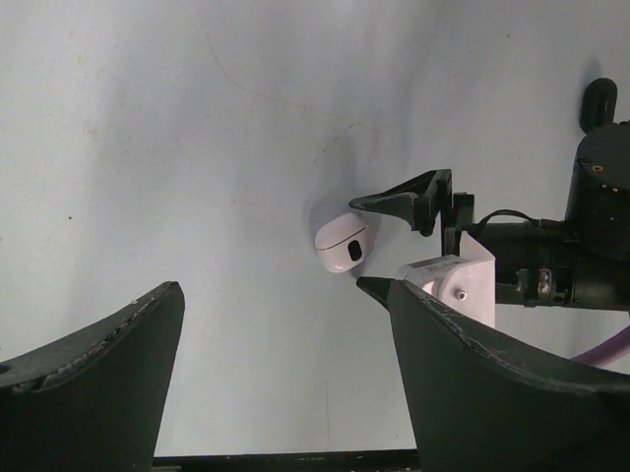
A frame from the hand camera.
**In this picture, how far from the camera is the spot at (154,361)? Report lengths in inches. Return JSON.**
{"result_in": 4.7}

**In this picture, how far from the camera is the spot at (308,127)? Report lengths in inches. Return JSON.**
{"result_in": 13.9}

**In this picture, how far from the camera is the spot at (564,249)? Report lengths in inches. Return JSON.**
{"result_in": 10.5}

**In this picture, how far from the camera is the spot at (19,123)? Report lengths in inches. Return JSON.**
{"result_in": 10.1}

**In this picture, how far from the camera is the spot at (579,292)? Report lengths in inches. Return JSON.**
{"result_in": 10.5}

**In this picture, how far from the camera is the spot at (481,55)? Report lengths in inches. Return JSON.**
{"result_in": 17.1}

